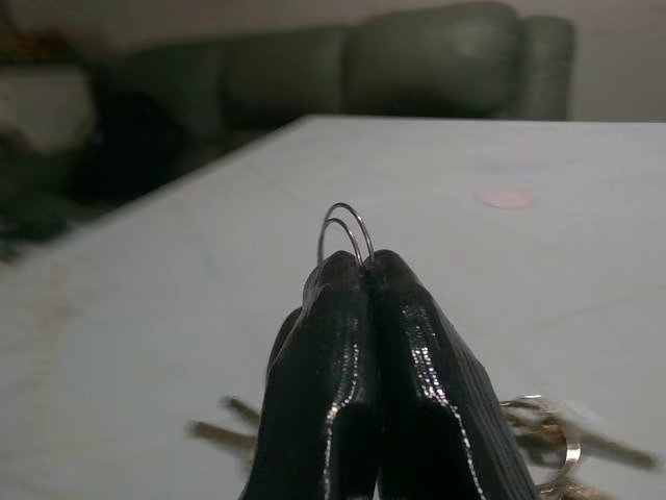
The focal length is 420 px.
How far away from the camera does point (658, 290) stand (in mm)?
253

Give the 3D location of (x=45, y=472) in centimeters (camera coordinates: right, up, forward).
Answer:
(-11.9, -9.6, 17.5)

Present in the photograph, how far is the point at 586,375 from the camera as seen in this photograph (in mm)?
196

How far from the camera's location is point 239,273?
0.31 metres

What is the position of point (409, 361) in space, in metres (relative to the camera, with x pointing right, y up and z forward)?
(0.011, -0.017, 0.061)

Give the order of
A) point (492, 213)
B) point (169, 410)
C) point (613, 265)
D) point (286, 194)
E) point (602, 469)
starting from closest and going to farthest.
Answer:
point (602, 469), point (169, 410), point (613, 265), point (492, 213), point (286, 194)

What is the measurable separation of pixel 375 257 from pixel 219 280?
22.6cm

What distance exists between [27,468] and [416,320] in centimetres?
19.9

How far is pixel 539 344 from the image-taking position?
21.8cm

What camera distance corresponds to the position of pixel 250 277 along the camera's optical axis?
30.3 centimetres

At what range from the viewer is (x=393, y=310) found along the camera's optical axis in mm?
69

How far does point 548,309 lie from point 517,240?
0.306ft

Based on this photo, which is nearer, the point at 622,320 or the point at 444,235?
the point at 622,320

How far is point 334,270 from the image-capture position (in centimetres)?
8.5

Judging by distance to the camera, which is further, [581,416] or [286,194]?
[286,194]

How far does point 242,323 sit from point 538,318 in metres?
0.17

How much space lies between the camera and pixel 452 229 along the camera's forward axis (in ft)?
1.15

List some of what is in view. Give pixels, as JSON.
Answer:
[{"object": "thin wire key ring", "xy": [343, 223]}]
